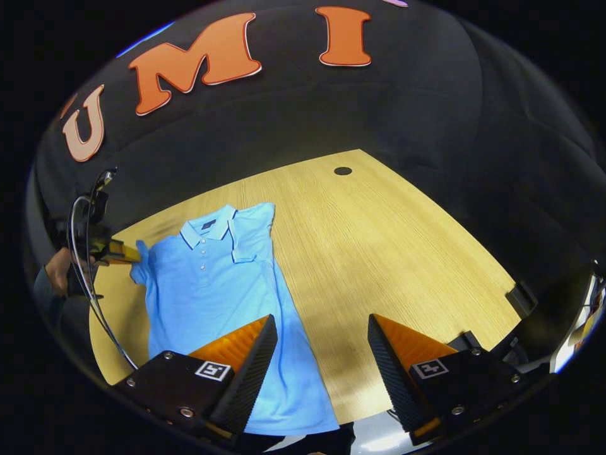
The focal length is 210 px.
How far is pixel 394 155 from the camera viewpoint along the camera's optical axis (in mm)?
656

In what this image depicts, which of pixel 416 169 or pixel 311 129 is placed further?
pixel 416 169

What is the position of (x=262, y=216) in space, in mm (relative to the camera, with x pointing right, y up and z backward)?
(-93, 29, -458)

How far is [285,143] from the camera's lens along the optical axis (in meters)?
0.565

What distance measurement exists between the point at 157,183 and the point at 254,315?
22.24 inches

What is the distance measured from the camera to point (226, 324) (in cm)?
27.7

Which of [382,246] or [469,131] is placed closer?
[382,246]

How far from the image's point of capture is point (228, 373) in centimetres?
6.2

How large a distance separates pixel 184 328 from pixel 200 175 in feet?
1.632

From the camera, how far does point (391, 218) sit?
0.394m

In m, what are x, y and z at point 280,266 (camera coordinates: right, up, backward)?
(-0.041, -0.079, -0.356)

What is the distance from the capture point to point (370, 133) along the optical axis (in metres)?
0.588

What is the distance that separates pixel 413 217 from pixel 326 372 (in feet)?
1.217

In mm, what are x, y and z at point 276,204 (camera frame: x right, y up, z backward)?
(-68, 66, -501)

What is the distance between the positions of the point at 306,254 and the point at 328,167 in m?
0.363

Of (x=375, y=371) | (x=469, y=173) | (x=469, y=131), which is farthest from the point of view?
(x=469, y=173)

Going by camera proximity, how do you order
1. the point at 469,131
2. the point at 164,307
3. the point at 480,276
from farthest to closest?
the point at 469,131 → the point at 164,307 → the point at 480,276

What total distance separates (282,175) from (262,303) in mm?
446

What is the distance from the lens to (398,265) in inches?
12.18

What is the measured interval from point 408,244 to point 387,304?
0.462 ft

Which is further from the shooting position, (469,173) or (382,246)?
(469,173)

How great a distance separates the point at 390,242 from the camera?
1.142 ft

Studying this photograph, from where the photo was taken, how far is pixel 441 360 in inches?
2.19
